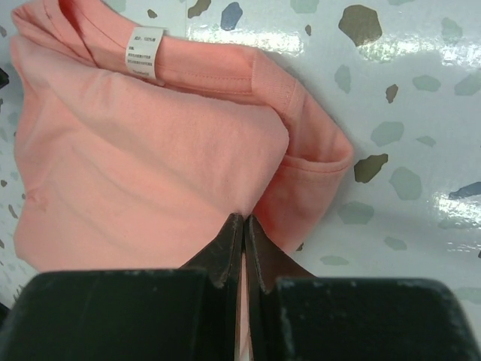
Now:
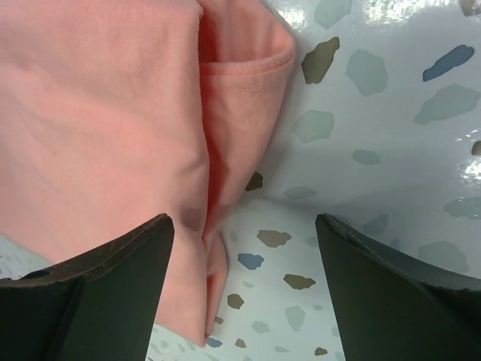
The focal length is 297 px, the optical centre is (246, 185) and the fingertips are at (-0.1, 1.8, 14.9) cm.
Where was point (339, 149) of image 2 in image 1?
[374, 233]
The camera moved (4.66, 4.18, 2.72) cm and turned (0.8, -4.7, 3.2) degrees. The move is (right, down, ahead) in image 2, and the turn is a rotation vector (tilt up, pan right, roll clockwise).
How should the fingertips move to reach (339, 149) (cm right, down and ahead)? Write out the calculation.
In image 1: (374, 233)
Lens distortion: small
Without the rotation = (374, 233) rotated by (-0.8, 4.7, -3.2) degrees = (407, 231)
Disparity in y = 231 − 149 = 82 px
Pixels from centre = 231 − 185 = 46 px
Depth = (focal length × move down − pixels from centre × move ahead) ÷ disparity = (297 × 4.18 − 46 × 2.72) ÷ 82 = (1241.46 − 125.12) ÷ 82 = 1116.34 ÷ 82 = 13.6 cm
Right of the camera = (x − centre x) × depth ÷ focal length = (339 − 246) × 13.6 ÷ 297 = 4.3 cm
Down from the camera = (y − centre y) × depth ÷ focal length = (149 − 185) × 13.6 ÷ 297 = -1.6 cm
From the fingertips = (right, down, depth) − fingertips = (4.3, -1.6, 13.6) − (-0.1, 1.8, 14.9) = (4.4, -3.4, -1.3) cm
Between the fingers? no
